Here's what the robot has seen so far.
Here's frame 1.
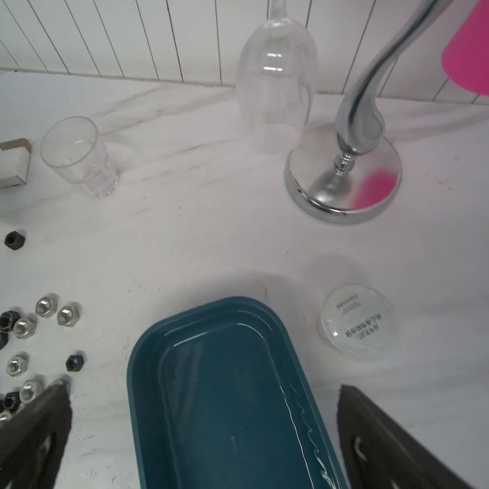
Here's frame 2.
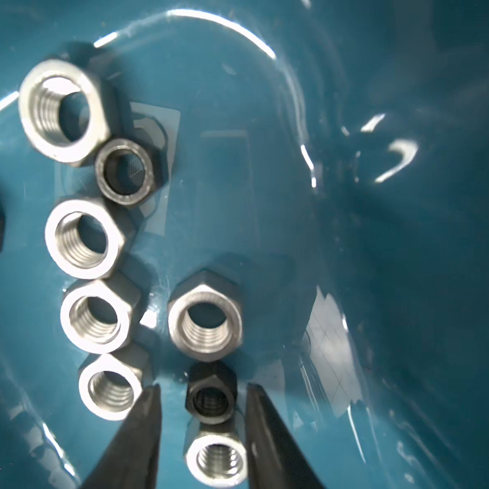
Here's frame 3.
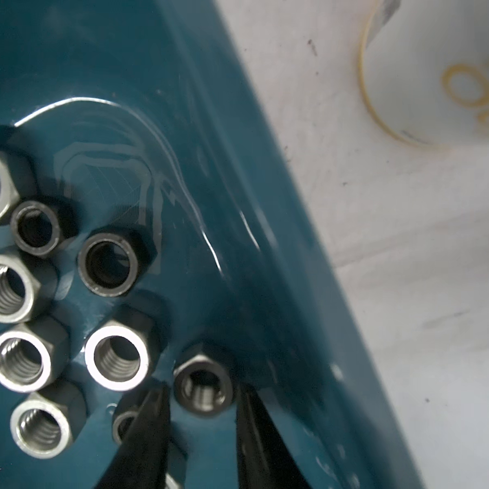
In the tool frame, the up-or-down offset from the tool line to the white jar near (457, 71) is 0.092 m up.
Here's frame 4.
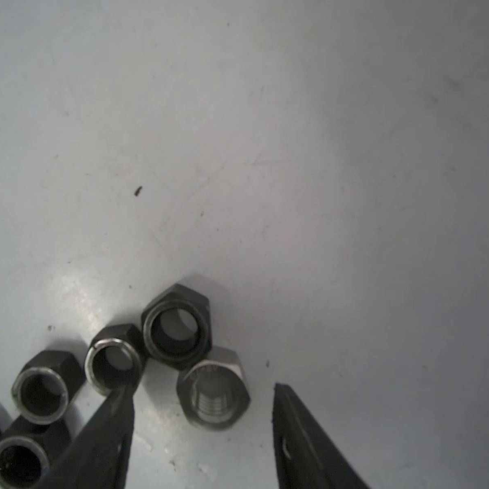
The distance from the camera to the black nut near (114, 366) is 0.103 m.
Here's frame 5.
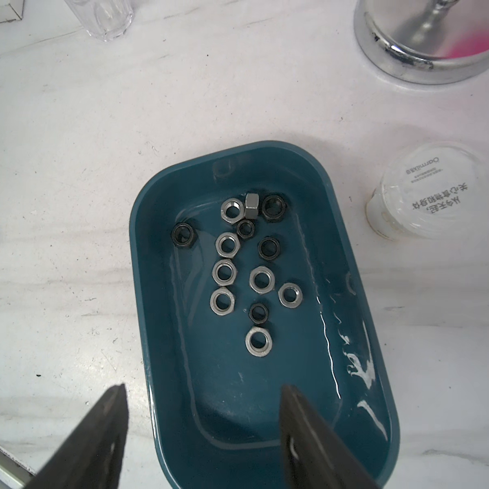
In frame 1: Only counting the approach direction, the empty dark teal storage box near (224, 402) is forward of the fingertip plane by 0.137 m.
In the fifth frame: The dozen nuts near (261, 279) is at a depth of 0.262 m.
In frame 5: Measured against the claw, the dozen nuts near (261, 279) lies right.
